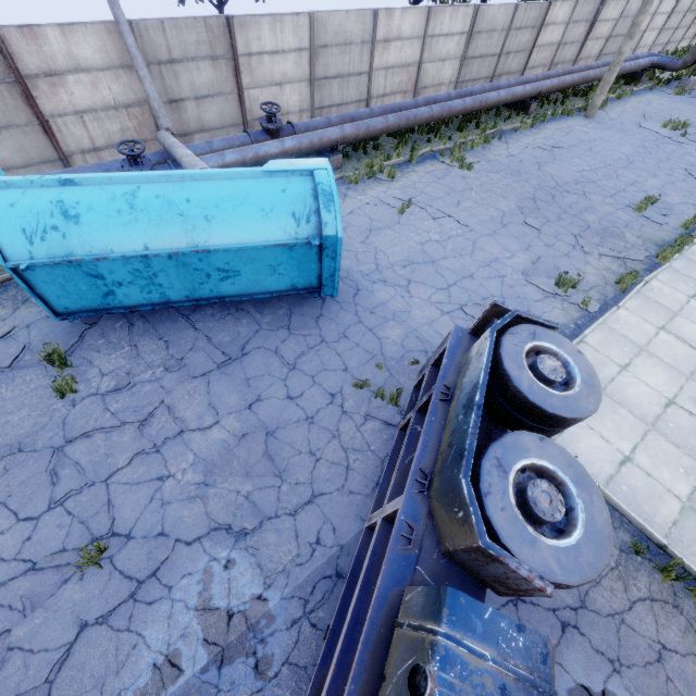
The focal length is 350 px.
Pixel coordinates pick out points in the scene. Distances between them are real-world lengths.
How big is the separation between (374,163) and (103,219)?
9.62 meters

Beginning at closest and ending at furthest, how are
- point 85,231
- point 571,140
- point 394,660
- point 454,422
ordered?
1. point 394,660
2. point 454,422
3. point 85,231
4. point 571,140

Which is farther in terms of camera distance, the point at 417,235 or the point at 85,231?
the point at 417,235

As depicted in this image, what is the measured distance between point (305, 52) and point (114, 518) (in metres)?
14.9

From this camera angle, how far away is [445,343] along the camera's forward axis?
4996 mm

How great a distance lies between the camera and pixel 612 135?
54.9ft

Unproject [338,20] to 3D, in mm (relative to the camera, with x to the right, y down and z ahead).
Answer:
(-327, -11586, 12297)

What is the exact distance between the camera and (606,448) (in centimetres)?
639

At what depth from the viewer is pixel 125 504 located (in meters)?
5.31

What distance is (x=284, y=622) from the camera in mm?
4547

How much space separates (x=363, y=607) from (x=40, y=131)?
13401 mm

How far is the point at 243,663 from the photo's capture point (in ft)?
14.0

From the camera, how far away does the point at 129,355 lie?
7.01 metres

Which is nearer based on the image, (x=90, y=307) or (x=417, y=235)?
(x=90, y=307)

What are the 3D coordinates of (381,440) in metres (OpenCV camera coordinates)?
(0.59, 1.66, 6.21)

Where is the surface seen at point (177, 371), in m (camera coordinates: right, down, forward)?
(-3.35, 0.46, 6.86)

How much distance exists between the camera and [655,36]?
87.6 feet

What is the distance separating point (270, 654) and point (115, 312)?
6311mm

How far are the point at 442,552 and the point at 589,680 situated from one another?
133 inches

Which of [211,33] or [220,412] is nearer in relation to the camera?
[220,412]

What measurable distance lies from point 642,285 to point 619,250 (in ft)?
5.80

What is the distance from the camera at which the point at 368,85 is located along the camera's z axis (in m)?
14.6

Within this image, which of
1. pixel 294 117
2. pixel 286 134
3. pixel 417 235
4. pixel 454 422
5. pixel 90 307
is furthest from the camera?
pixel 294 117
